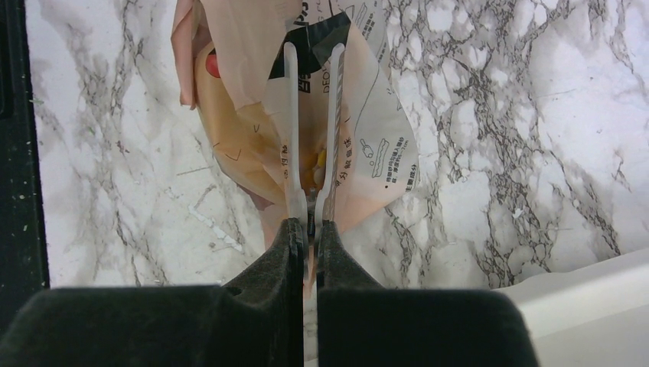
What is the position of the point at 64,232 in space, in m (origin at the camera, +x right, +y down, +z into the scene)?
(-0.227, 0.040, 0.285)

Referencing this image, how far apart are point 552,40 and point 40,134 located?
1.456ft

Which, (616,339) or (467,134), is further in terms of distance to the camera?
(467,134)

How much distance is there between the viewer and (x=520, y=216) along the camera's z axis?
0.874 ft

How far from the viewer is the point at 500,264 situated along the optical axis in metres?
0.266

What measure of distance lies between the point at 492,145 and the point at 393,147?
4.93 inches

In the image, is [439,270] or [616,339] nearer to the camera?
[616,339]

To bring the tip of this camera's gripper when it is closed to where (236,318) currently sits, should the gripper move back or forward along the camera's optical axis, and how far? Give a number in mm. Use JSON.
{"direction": "back", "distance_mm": 108}

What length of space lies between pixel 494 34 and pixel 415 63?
0.228 ft

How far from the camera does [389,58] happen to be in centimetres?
27.5

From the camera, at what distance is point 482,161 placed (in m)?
0.269

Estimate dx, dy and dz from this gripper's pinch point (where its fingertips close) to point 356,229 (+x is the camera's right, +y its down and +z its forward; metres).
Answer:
(0.030, 0.017, 0.122)

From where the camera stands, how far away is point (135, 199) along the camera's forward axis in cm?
28.2

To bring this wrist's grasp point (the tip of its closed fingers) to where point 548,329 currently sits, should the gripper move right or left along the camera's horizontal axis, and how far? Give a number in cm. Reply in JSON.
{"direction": "right", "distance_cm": 12.7}

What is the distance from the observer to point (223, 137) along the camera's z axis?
178 mm

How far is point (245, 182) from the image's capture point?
19.2 cm

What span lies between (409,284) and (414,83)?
0.539 ft

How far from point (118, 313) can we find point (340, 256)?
7.1cm

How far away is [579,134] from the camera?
266mm

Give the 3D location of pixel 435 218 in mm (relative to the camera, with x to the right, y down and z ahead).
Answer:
(88, 27, 270)

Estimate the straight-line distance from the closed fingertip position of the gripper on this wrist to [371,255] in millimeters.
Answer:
135

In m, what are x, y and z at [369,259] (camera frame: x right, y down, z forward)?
(0.035, 0.061, 0.271)

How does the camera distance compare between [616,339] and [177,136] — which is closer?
[616,339]

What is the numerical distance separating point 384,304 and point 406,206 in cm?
24.5

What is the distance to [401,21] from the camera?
0.276m

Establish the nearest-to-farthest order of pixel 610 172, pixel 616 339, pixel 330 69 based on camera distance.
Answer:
pixel 330 69, pixel 616 339, pixel 610 172

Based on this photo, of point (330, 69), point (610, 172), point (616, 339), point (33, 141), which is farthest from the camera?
point (33, 141)
